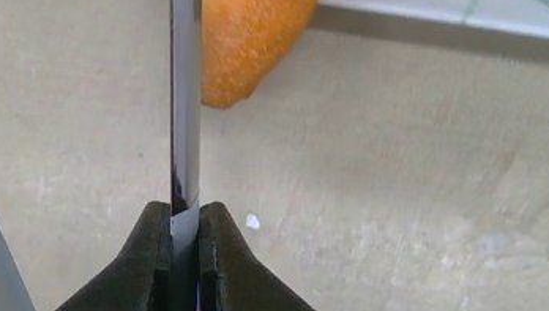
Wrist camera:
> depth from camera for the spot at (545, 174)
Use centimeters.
23.3 cm
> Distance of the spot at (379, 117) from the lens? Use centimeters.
23.3 cm
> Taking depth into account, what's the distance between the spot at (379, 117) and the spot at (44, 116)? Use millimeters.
118 mm
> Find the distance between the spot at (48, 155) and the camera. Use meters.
0.244 m
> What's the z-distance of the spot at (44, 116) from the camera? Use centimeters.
24.1 cm
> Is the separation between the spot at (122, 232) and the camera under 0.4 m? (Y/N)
Y
